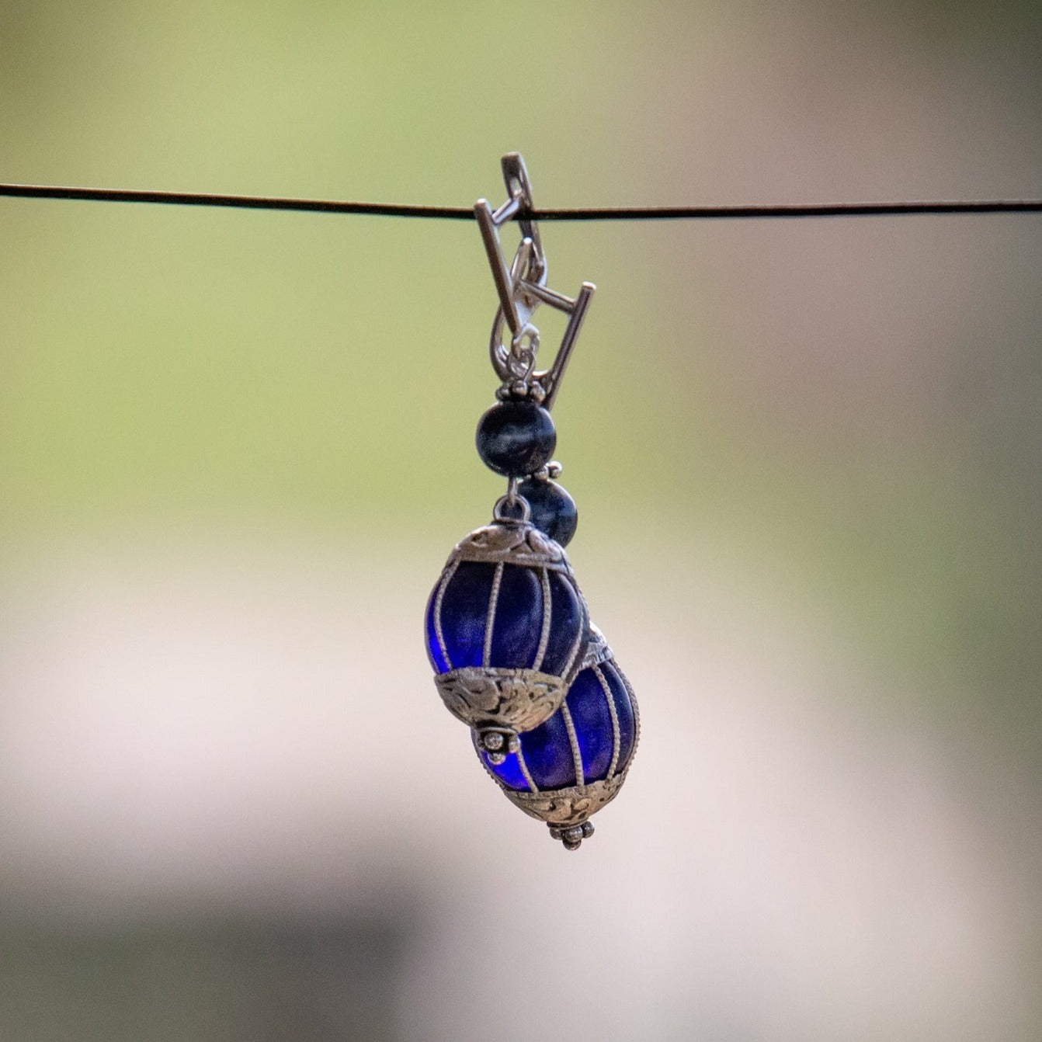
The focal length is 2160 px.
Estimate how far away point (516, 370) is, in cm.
19.3
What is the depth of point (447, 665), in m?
0.180
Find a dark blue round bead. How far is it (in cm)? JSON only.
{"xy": [515, 438], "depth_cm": 18.8}
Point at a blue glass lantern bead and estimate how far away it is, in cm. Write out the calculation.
Pixel: (572, 750)
Edge pixels: (535, 817), (618, 667)
Size in the image = √((618 - 535)² + (817 - 667)²) = 171 px
Physical size ≈ 1.5 cm
Depth = focal length · physical size / size in the image = 2160 · 1.5 / 171 = 18.9 cm
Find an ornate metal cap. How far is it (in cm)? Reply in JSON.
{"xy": [512, 547], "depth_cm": 18.1}
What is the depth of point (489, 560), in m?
0.181
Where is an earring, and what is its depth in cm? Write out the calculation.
Pixel: (529, 574)
Edge pixels: (503, 158), (566, 845)
Size in the image = √((566 - 503)² + (845 - 158)²) = 690 px
Physical size ≈ 6.0 cm
Depth = focal length · physical size / size in the image = 2160 · 6.0 / 690 = 18.8 cm
